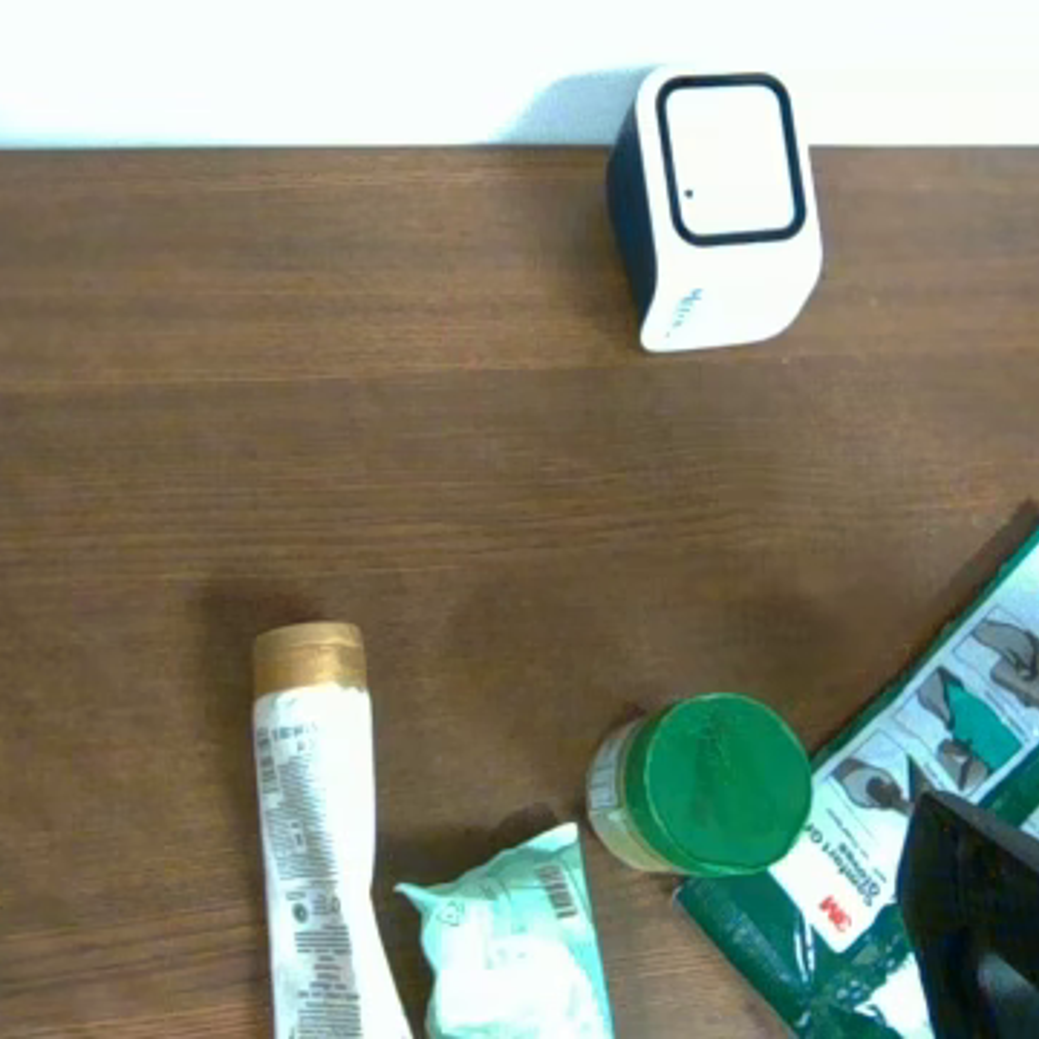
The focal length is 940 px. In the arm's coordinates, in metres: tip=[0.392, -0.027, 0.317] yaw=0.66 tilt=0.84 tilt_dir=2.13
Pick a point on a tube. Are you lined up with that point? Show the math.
Tube: pixel (336, 991)
Going straight down, the gripper lands at: (353, 884)
Offset right in the image ≈ -0.005 m
Offset up in the image ≈ -0.037 m
Image right, in the arm's axes = (cos(yaw), sin(yaw)) = (cos(0.66), sin(0.66)) = (0.790, 0.613)
Image up, in the arm's axes = (-sin(yaw), cos(yaw)) = (-0.613, 0.790)
Move = offset right * image right + offset up * image up = -0.005 * (0.790, 0.613) + (-0.037) * (-0.613, 0.790) = (0.019, -0.032) m
Goal = tip + move = (0.392, -0.027) + (0.019, -0.032) = (0.411, -0.059) m
Length of the move = sqrt(0.019^2 + (-0.032)^2) = 0.037 m
Lined up (within 0.02 m)? 0.037 >= 0.02, so no
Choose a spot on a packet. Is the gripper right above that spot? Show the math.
Packet: pixel (509, 922)
Going straight down, the gripper lands at: (353, 884)
Offset right in the image ≈ 0.061 m
Offset up in the image ≈ -0.012 m
Image right, in the arm's axes = (cos(yaw), sin(yaw)) = (cos(0.66), sin(0.66)) = (0.790, 0.613)
Image up, in the arm's axes = (-sin(yaw), cos(yaw)) = (-0.613, 0.790)
Move = offset right * image right + offset up * image up = 0.061 * (0.790, 0.613) + (-0.012) * (-0.613, 0.790) = (0.056, 0.028) m
Goal = tip + move = (0.392, -0.027) + (0.056, 0.028) = (0.448, 0.001) m
Length of the move = sqrt(0.056^2 + 0.028^2) = 0.063 m
Lined up (within 0.02 m)? 0.063 >= 0.02, so no
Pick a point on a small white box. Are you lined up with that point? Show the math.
Small white box: pixel (714, 212)
Going straight down, the gripper lands at: (353, 884)
Offset right in the image ≈ 0.160 m
Offset up in the image ≈ 0.311 m
Image right, in the arm's axes = (cos(yaw), sin(yaw)) = (cos(0.66), sin(0.66)) = (0.790, 0.613)
Image up, in the arm's axes = (-sin(yaw), cos(yaw)) = (-0.613, 0.790)
Move = offset right * image right + offset up * image up = 0.160 * (0.790, 0.613) + 0.311 * (-0.613, 0.790) = (-0.064, 0.344) m
Goal = tip + move = (0.392, -0.027) + (-0.064, 0.344) = (0.328, 0.317) m
Length of the move = sqrt((-0.064)^2 + 0.344^2) = 0.350 m
Lined up (within 0.02 m)? 0.350 >= 0.02, so no
